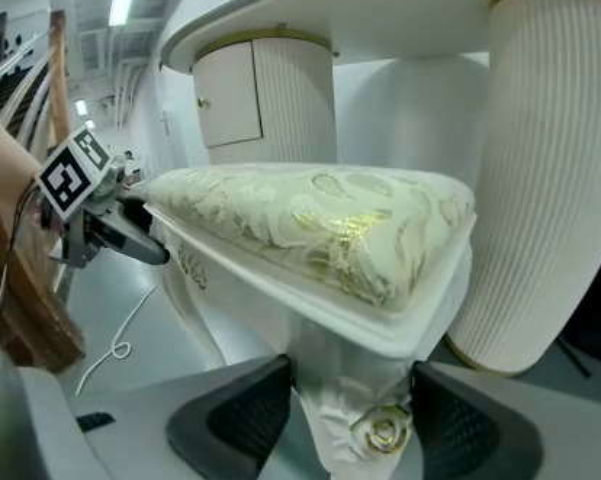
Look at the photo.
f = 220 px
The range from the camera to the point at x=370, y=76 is 710 millimetres.
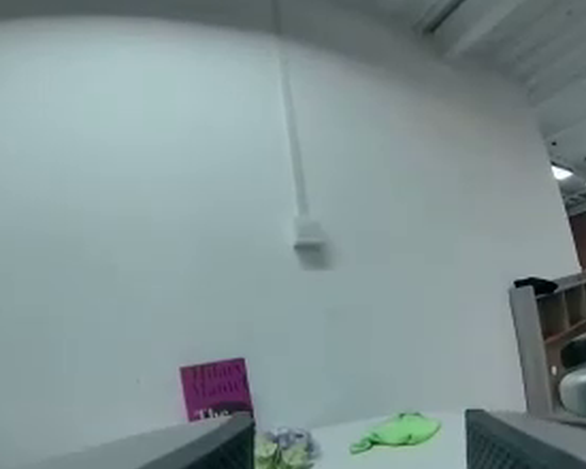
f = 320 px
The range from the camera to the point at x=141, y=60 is 1018 millimetres.
